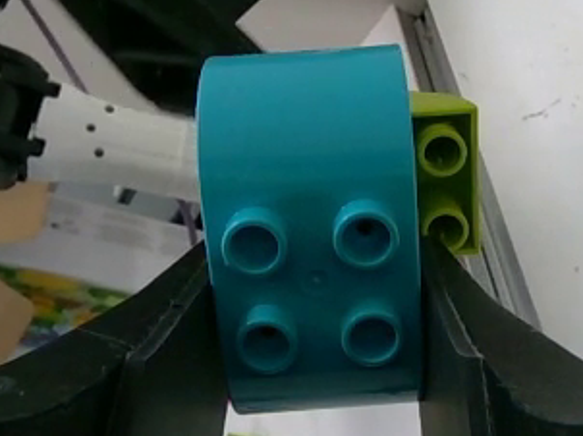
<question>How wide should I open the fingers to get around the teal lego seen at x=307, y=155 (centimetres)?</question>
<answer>roughly 3.1 cm</answer>
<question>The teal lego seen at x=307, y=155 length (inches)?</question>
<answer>roughly 2.2 in</answer>
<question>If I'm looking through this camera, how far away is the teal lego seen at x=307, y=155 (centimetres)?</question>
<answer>roughly 11.0 cm</answer>
